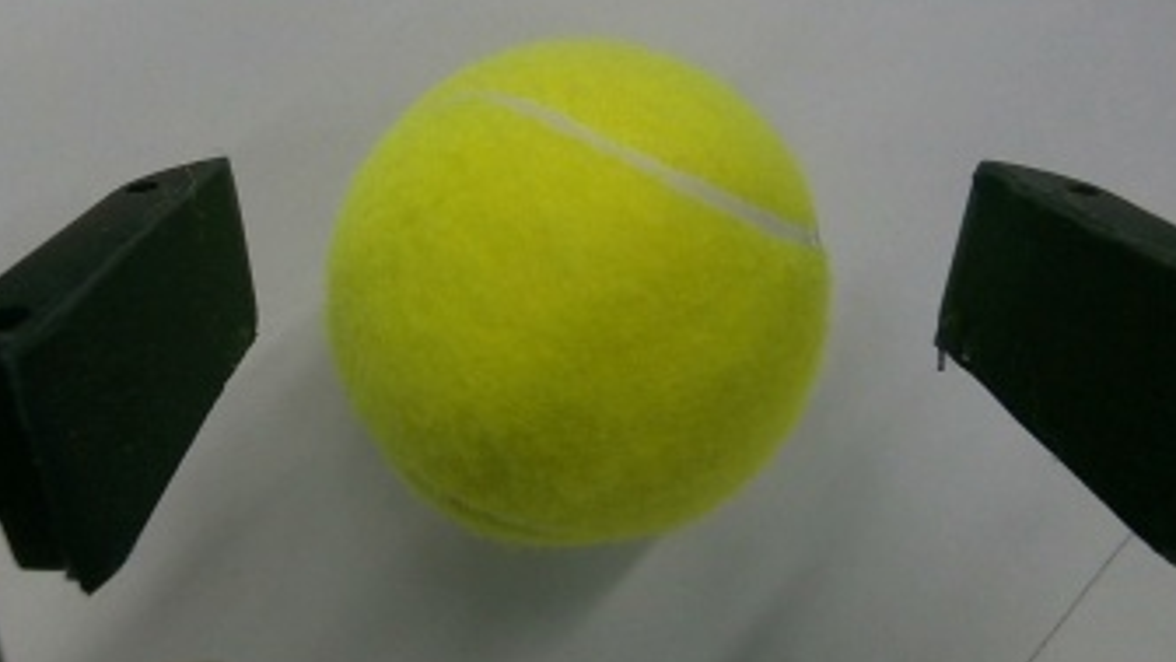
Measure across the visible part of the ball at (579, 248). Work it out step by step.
Physical size ≈ 5.6 cm
Opposite edges: (579, 43), (579, 544)
Size in pixels = 544 - 43 = 501 px
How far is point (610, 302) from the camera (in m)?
0.07
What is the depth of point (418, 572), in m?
0.12
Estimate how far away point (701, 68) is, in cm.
14.7
